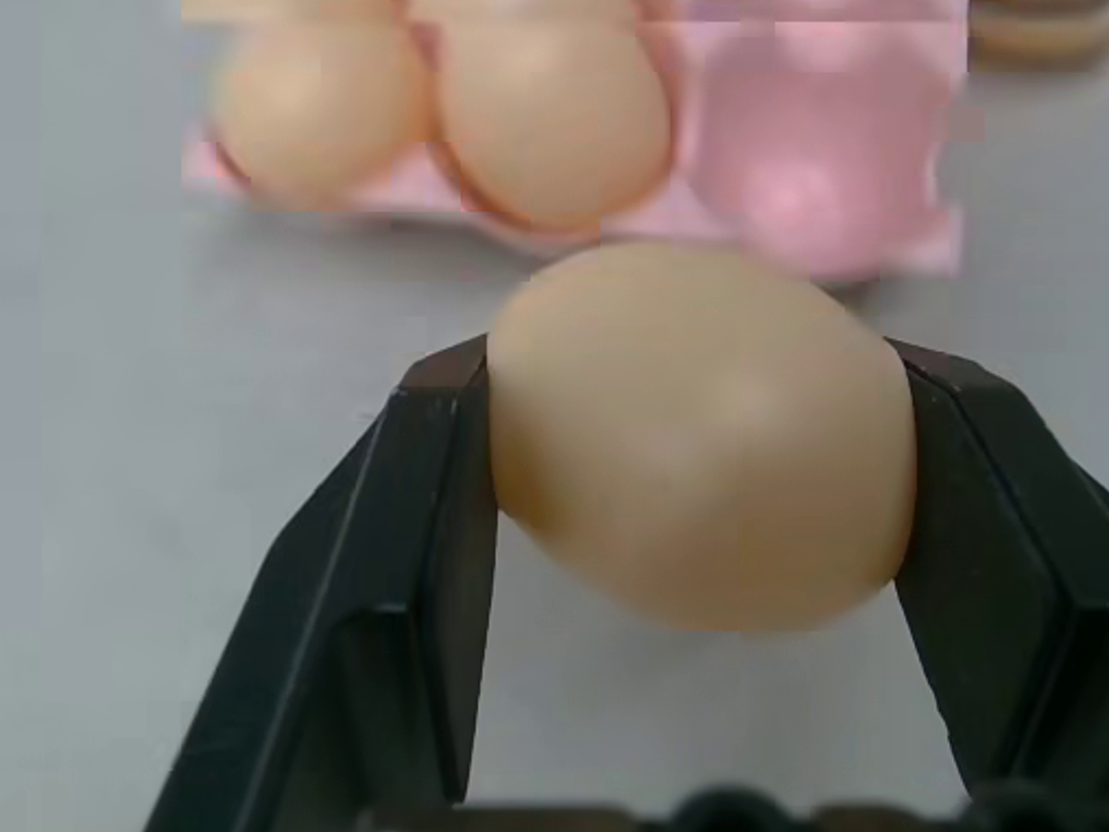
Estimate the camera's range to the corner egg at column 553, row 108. The corner egg at column 553, row 108 sits about 13.6 centimetres away.
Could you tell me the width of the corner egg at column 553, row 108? Approximately 3.8 centimetres.
